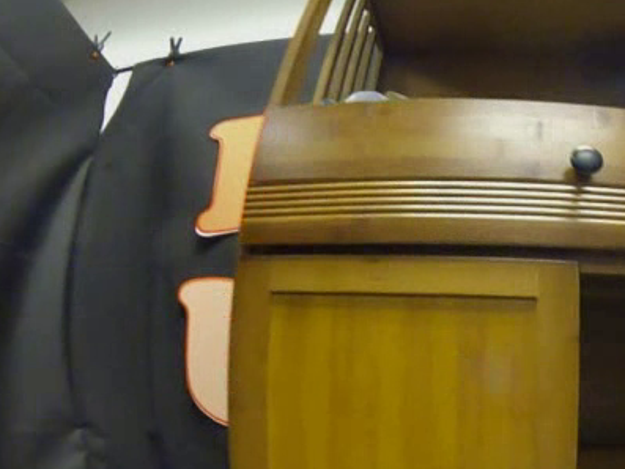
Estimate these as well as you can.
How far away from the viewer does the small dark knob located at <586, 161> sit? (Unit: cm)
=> 35.1
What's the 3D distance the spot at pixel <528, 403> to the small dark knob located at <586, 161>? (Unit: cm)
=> 22.3
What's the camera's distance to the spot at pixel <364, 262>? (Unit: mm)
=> 396
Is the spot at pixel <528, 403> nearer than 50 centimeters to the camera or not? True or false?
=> true
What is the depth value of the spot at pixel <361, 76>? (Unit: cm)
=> 80.0
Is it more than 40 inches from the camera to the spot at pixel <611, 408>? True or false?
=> false
